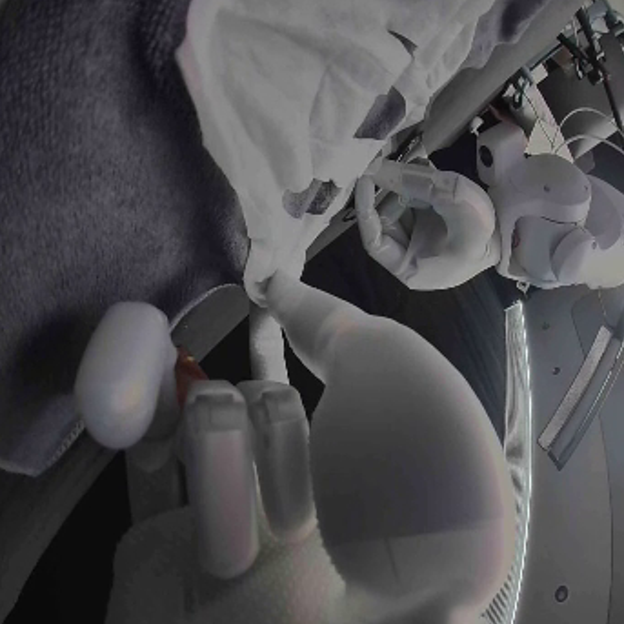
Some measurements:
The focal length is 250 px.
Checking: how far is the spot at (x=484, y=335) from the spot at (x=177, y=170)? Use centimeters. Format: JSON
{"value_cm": 194.4}

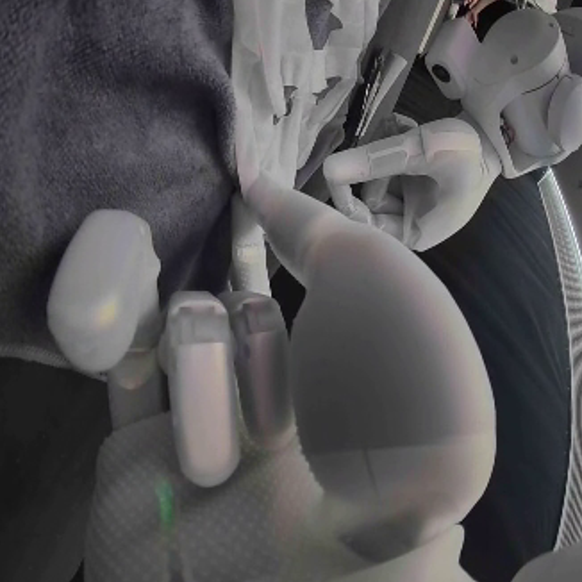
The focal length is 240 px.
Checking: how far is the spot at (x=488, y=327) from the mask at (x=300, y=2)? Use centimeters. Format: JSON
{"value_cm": 126.2}

